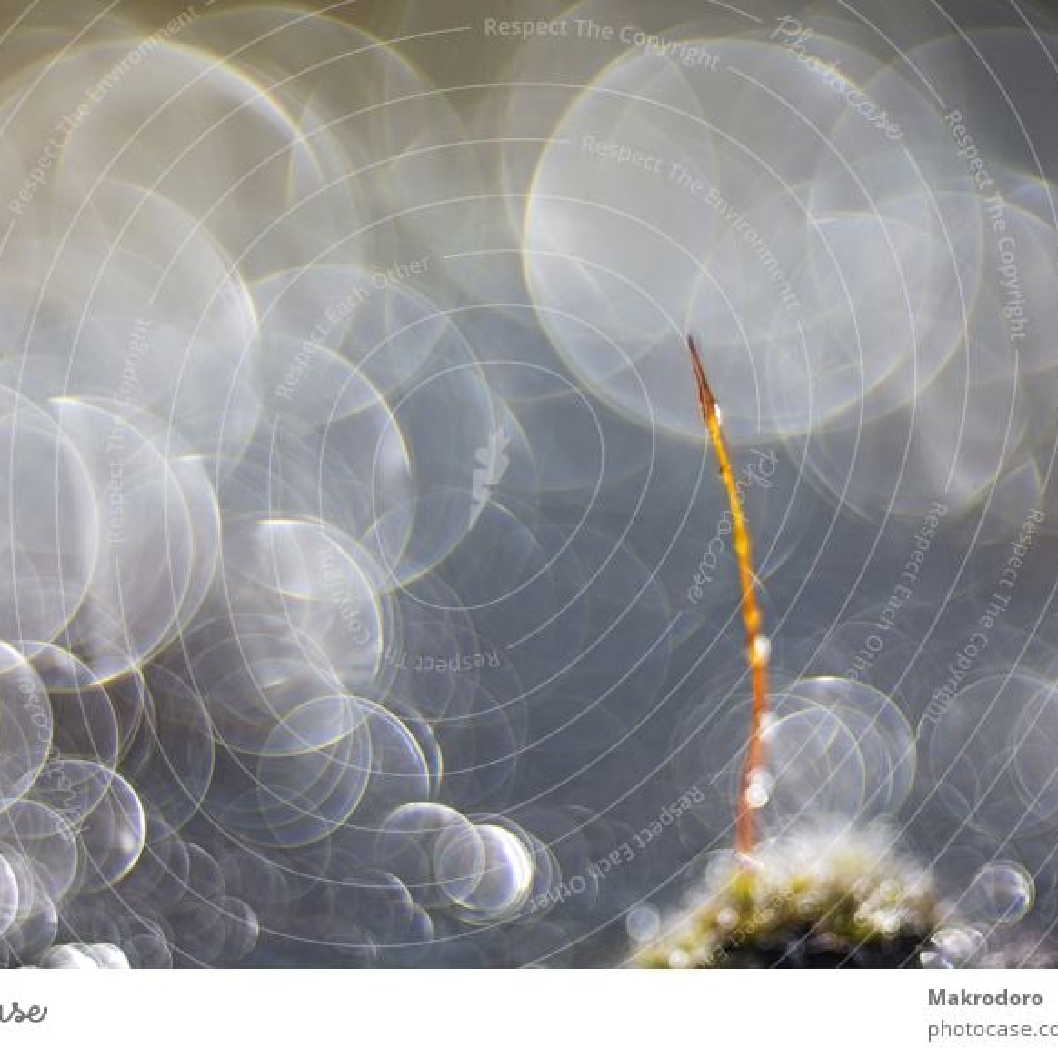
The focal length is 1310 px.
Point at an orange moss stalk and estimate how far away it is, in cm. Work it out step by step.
Pixel: (751, 618)
Edges: (689, 335), (751, 851)
Apparent span = √((751 - 689)² + (851 - 335)²) = 520 px
Actual span ≈ 1.9 cm
Distance = focal length × actual span / apparent span = 1310 × 1.9 / 520 = 4.8 cm
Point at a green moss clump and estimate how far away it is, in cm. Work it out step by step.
Pixel: (808, 909)
Edges: (637, 953), (931, 884)
Apparent span = √((931 - 637)² + (953 - 884)²) = 302 px
Actual span ≈ 1.1 cm
Distance = focal length × actual span / apparent span = 1310 × 1.1 / 302 = 4.8 cm
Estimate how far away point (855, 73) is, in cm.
4.7
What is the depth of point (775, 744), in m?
0.047
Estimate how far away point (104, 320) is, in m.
0.047
